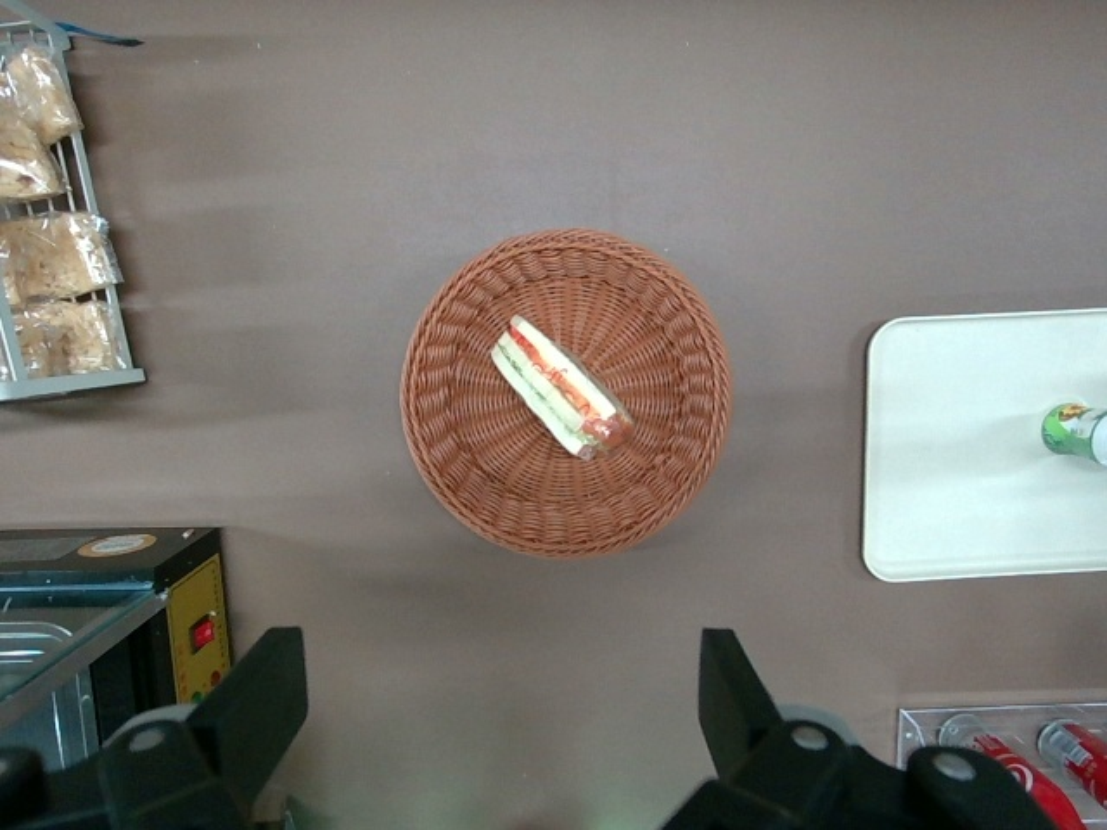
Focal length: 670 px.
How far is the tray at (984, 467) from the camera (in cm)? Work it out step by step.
Actual span ≈ 25.5 cm
Edges: (984, 315), (984, 576)
Apparent span = 576 − 315 = 261 px
Depth = focal length × actual span ÷ apparent span = 670 × 25.5 ÷ 261 = 65.5 cm
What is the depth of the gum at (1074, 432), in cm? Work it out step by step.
Actual span ≈ 4.8 cm
Edges: (1074, 403), (1074, 455)
Apparent span = 455 − 403 = 52 px
Depth = focal length × actual span ÷ apparent span = 670 × 4.8 ÷ 52 = 61.8 cm
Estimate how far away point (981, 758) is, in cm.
9.4
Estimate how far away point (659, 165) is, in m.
0.593
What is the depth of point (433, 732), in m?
0.671
